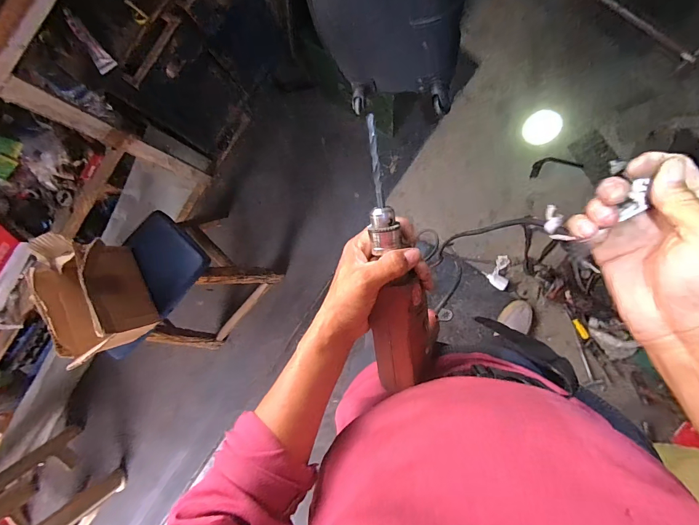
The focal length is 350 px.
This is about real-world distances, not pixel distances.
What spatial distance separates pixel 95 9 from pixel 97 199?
0.449 meters

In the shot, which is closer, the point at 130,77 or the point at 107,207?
the point at 130,77

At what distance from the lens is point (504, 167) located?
1.203 m

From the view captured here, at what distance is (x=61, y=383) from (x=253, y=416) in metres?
1.159

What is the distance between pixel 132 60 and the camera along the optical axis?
75.9cm

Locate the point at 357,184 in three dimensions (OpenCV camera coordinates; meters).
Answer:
(0.023, -0.266, 1.207)

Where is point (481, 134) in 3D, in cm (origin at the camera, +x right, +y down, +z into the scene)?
(43.8, -42.9, 119.4)

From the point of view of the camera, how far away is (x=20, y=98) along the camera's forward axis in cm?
57.8

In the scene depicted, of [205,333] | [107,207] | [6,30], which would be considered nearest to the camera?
[6,30]

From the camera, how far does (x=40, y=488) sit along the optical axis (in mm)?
1196

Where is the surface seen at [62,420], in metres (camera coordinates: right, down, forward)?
(-1.038, 0.570, 1.245)

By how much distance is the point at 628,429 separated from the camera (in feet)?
1.338

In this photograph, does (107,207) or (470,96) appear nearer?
(107,207)

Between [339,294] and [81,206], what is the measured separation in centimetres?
90.1

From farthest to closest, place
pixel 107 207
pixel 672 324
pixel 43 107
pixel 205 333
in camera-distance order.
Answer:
1. pixel 205 333
2. pixel 107 207
3. pixel 43 107
4. pixel 672 324

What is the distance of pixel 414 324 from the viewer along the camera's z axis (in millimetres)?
365

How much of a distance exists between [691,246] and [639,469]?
14.2 cm

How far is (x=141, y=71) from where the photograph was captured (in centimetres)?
78.1

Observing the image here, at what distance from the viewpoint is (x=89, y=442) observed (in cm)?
122.3

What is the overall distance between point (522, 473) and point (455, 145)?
1.132 m

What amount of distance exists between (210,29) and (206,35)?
0.63 inches

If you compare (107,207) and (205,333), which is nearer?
(107,207)

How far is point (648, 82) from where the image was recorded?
1097mm
